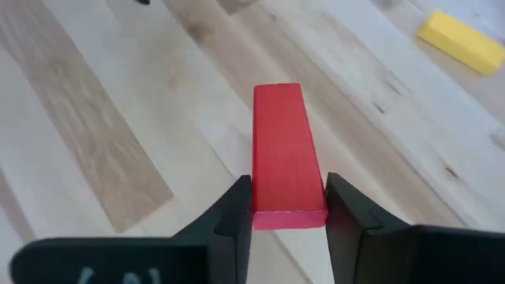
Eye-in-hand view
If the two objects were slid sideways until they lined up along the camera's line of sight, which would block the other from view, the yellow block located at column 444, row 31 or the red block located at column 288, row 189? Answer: the red block
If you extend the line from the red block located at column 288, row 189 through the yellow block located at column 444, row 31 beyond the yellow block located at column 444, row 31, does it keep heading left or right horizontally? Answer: right
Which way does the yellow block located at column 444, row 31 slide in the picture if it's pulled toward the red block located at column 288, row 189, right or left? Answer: left
